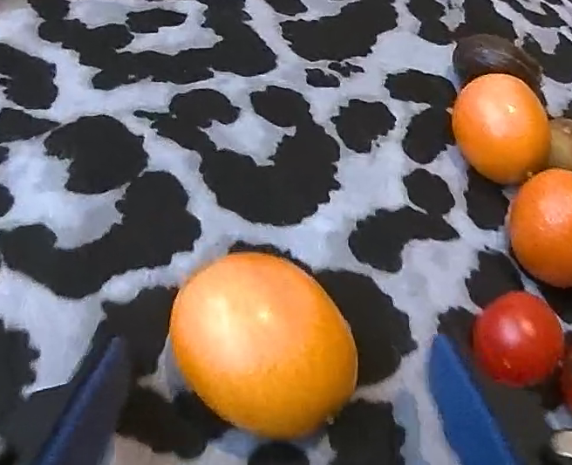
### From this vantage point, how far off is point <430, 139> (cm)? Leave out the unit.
19.9

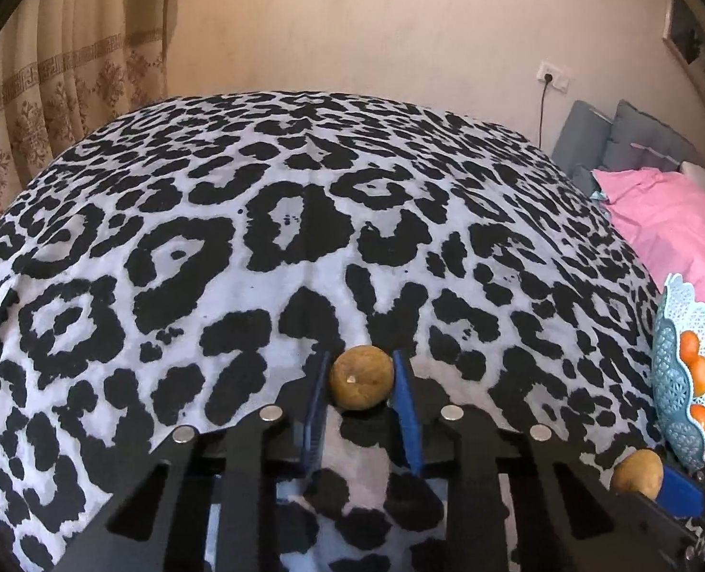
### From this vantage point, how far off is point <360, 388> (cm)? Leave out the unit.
10.6

